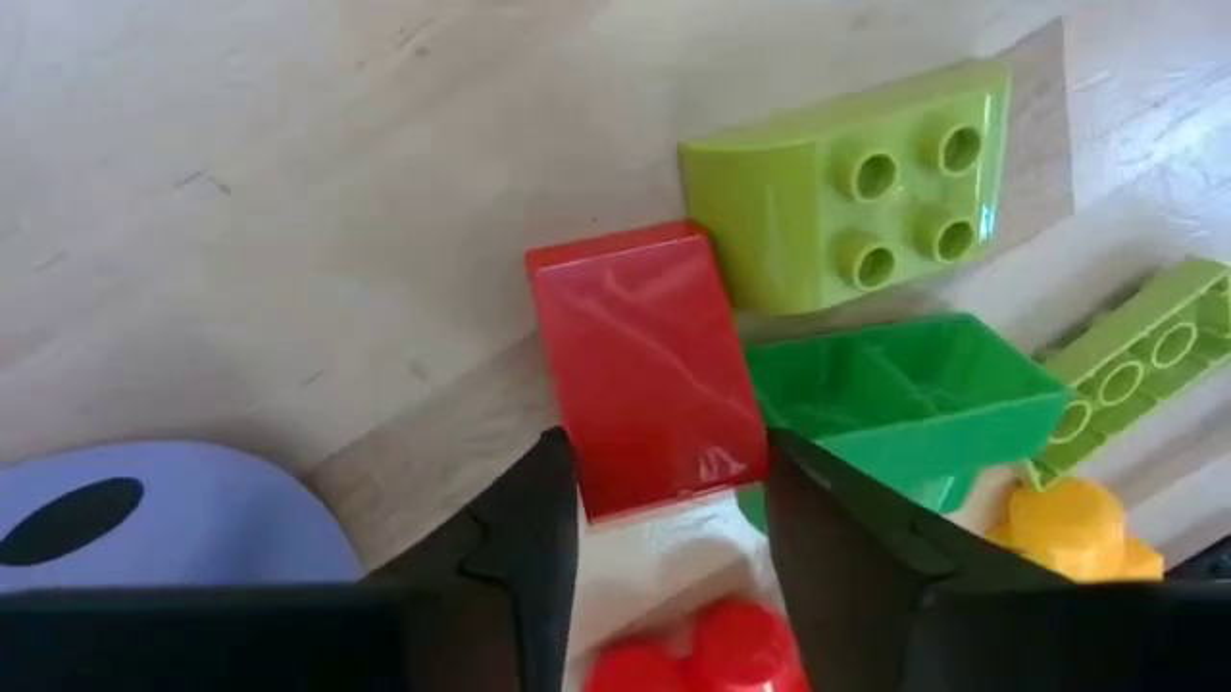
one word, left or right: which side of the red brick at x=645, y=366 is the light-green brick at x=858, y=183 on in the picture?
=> right
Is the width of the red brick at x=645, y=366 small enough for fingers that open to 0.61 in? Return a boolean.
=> False
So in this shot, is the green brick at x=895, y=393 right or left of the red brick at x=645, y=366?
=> right
